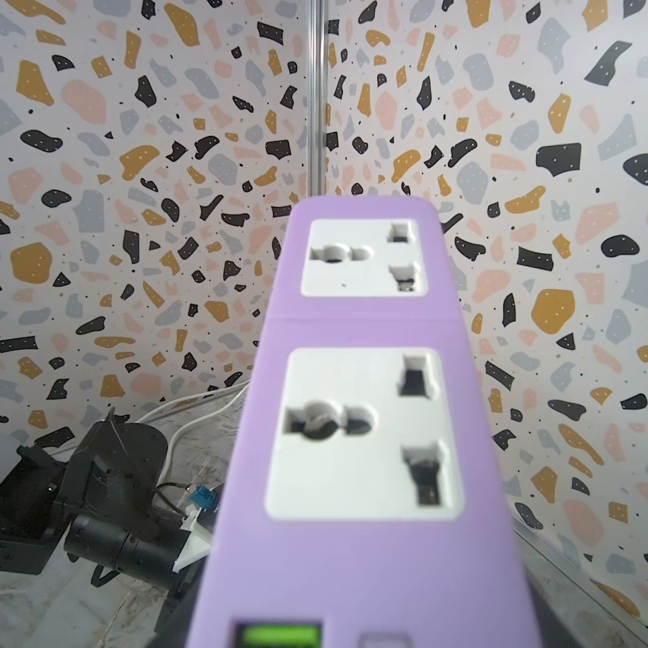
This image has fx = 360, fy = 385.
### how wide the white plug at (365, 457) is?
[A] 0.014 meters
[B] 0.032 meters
[B] 0.032 meters

